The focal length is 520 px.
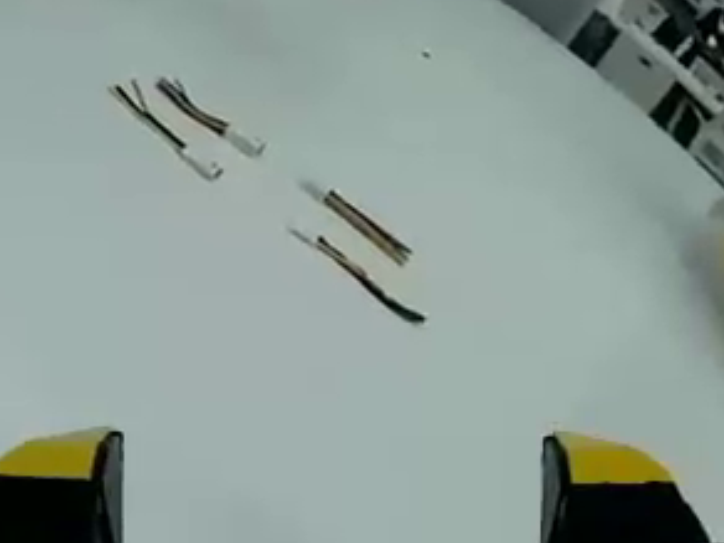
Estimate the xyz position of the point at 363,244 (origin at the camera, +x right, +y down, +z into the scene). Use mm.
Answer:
(1, -17, 324)

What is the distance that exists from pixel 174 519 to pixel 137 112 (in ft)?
0.80

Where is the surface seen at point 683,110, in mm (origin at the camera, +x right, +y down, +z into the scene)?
(1792, -822, 2393)

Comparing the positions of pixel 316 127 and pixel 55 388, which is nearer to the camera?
pixel 55 388

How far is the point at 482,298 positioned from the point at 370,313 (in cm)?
9.2

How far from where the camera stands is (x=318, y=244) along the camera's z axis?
305 millimetres

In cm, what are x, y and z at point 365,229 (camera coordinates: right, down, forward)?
(0.2, -2.7, 33.2)

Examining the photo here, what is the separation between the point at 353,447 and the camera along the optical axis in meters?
0.24

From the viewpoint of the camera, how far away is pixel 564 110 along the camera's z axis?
0.70 metres

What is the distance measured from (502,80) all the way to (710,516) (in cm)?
57.0

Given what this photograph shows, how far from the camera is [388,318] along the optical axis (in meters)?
0.30

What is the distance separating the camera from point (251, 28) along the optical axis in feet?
1.42

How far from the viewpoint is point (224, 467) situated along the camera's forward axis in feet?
0.66

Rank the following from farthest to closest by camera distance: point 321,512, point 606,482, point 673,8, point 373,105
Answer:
1. point 673,8
2. point 373,105
3. point 321,512
4. point 606,482

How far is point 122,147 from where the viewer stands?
27.8cm

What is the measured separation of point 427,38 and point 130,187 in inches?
19.17

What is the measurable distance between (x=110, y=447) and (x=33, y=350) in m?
0.12

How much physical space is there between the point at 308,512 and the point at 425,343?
12.4 cm

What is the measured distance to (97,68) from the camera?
307 mm

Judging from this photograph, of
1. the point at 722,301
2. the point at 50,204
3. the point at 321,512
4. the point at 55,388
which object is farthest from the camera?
the point at 722,301

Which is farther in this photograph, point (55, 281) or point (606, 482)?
point (55, 281)

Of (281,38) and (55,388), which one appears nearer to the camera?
(55,388)

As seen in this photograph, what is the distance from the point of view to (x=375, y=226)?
337 millimetres
